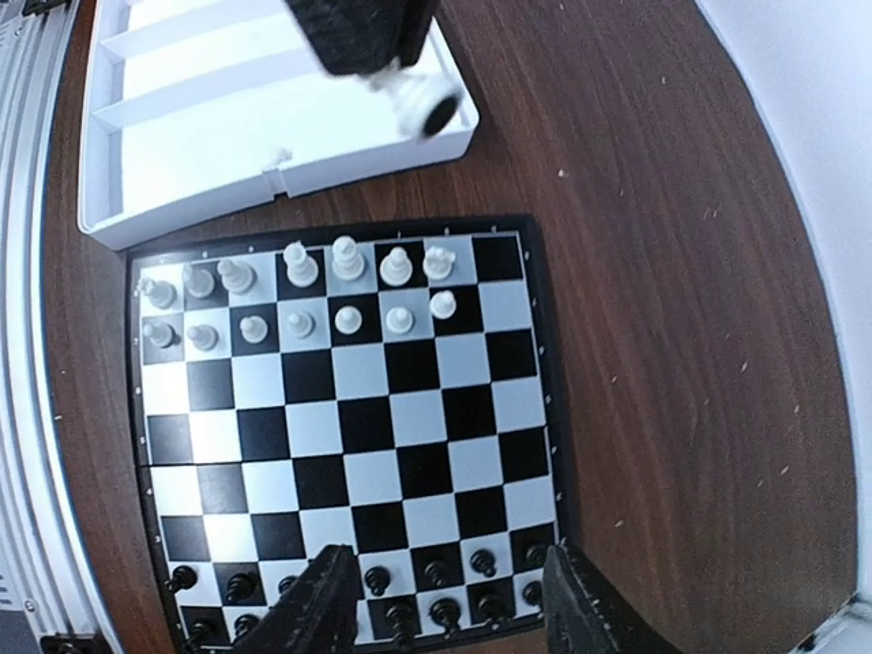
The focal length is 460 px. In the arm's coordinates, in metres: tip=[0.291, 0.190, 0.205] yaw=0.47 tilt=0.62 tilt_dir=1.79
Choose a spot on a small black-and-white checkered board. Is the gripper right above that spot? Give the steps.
Small black-and-white checkered board: pixel (403, 448)
Going straight down, the gripper lands at: (397, 472)
Error right in the image ~ 0.005 m
Error up in the image ~ 0.014 m
Image right, in the arm's axes = (cos(yaw), sin(yaw)) = (cos(0.47), sin(0.47)) = (0.892, 0.453)
Image up, in the arm's axes = (-sin(yaw), cos(yaw)) = (-0.453, 0.892)
Move = error right * image right + error up * image up = 0.005 * (0.892, 0.453) + 0.014 * (-0.453, 0.892) = (-0.002, 0.015) m
Target = tip + move = (0.291, 0.190) + (-0.002, 0.015) = (0.289, 0.205) m
Distance to move = sqrt((-0.002)**2 + 0.015**2) = 0.015 m
Lined up (within 0.02 m)? 0.015 < 0.02, so yes
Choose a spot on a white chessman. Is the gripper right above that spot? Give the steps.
White chessman: pixel (301, 265)
Going straight down, the gripper lands at: (397, 472)
Error right in the image ~ -0.054 m
Error up in the image ~ 0.116 m
Image right, in the arm's axes = (cos(yaw), sin(yaw)) = (cos(0.47), sin(0.47)) = (0.892, 0.453)
Image up, in the arm's axes = (-sin(yaw), cos(yaw)) = (-0.453, 0.892)
Move = error right * image right + error up * image up = -0.054 * (0.892, 0.453) + 0.116 * (-0.453, 0.892) = (-0.101, 0.079) m
Target = tip + move = (0.291, 0.190) + (-0.101, 0.079) = (0.190, 0.269) m
Distance to move = sqrt((-0.101)**2 + 0.079**2) = 0.128 m
Lined up (within 0.02 m)? 0.128 >= 0.02, so no
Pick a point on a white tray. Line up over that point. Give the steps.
White tray: pixel (215, 115)
Going straight down, the gripper lands at: (397, 472)
Error right in the image ~ -0.140 m
Error up in the image ~ 0.250 m
Image right, in the arm's axes = (cos(yaw), sin(yaw)) = (cos(0.47), sin(0.47)) = (0.892, 0.453)
Image up, in the arm's axes = (-sin(yaw), cos(yaw)) = (-0.453, 0.892)
Move = error right * image right + error up * image up = -0.140 * (0.892, 0.453) + 0.250 * (-0.453, 0.892) = (-0.238, 0.160) m
Target = tip + move = (0.291, 0.190) + (-0.238, 0.160) = (0.053, 0.350) m
Distance to move = sqrt((-0.238)**2 + 0.160**2) = 0.287 m
Lined up before the move (within 0.02 m)? 0.287 >= 0.02, so no
